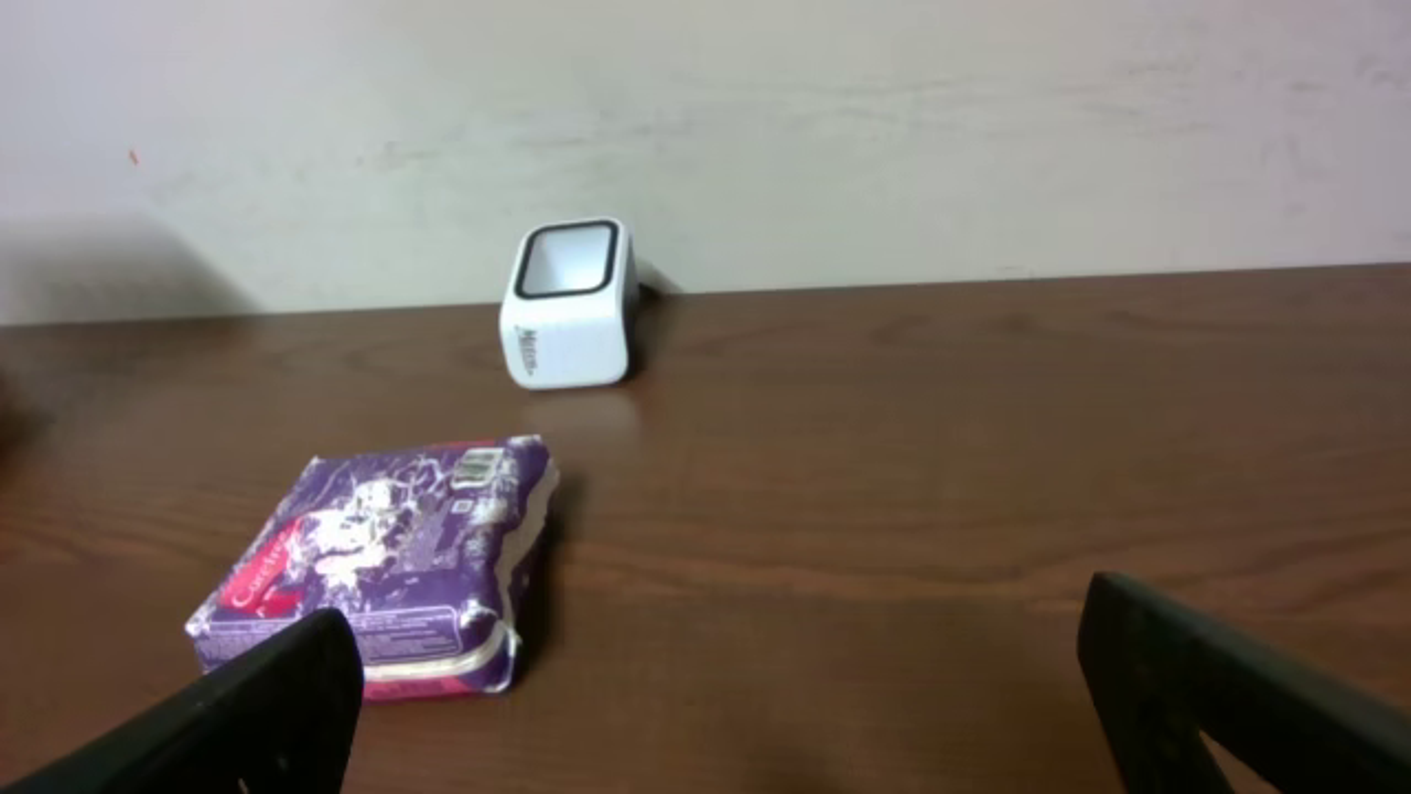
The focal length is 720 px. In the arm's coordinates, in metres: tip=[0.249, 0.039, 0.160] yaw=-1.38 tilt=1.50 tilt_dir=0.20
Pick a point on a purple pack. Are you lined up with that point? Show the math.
Purple pack: pixel (400, 537)
Going straight down, the gripper lands: below the picture
Offset right in the picture ≈ -0.140 m
Offset up in the picture ≈ 0.168 m
Picture right, in the arm's axes = (cos(yaw), sin(yaw)) = (cos(-1.38), sin(-1.38)) = (0.190, -0.982)
Picture up, in the arm's axes = (-sin(yaw), cos(yaw)) = (0.982, 0.190)
Move = offset right · picture right + offset up · picture up = -0.140 · (0.190, -0.982) + 0.168 · (0.982, 0.190) = (0.138, 0.169) m
Target = tip + move = (0.249, 0.039) + (0.138, 0.169) = (0.387, 0.208) m
Distance to move = √(0.138² + 0.169²) = 0.218 m
Lined up (within 0.02 m)? 0.218 ≥ 0.02, so no
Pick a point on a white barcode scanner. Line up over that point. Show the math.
White barcode scanner: pixel (569, 296)
Going straight down, the gripper lands: below the picture
Offset right in the picture ≈ -0.104 m
Offset up in the picture ≈ 0.400 m
Picture right, in the arm's axes = (cos(yaw), sin(yaw)) = (cos(-1.38), sin(-1.38)) = (0.190, -0.982)
Picture up, in the arm's axes = (-sin(yaw), cos(yaw)) = (0.982, 0.190)
Move = offset right · picture right + offset up · picture up = -0.104 · (0.190, -0.982) + 0.400 · (0.982, 0.190) = (0.373, 0.178) m
Target = tip + move = (0.249, 0.039) + (0.373, 0.178) = (0.622, 0.217) m
Distance to move = √(0.373² + 0.178²) = 0.413 m
Lined up already (within 0.02 m)? 0.413 ≥ 0.02, so no
